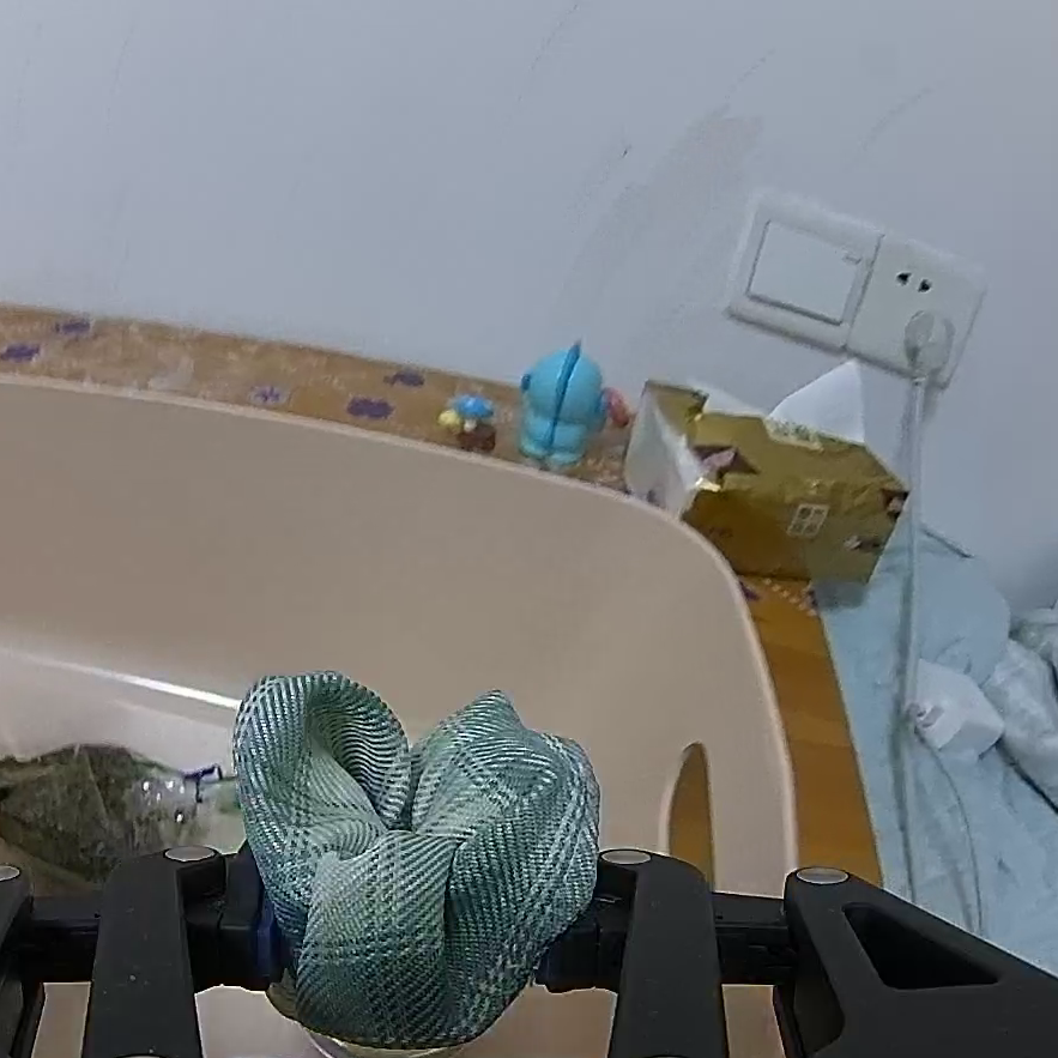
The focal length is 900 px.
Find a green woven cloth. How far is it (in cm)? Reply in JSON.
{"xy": [421, 876], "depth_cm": 9.5}
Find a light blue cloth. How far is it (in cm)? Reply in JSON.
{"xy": [1040, 844], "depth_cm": 41.7}
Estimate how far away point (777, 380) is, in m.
0.567
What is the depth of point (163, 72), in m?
0.510
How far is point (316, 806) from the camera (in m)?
0.107
